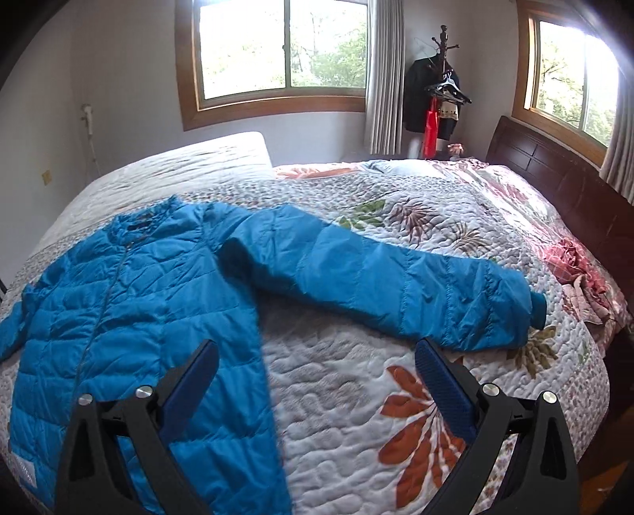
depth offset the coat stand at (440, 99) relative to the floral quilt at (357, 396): 52 inches
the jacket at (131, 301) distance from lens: 9 inches
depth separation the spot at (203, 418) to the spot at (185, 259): 6 inches
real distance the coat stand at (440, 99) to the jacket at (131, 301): 93 inches
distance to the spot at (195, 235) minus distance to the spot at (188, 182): -9 inches
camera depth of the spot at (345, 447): 6 inches
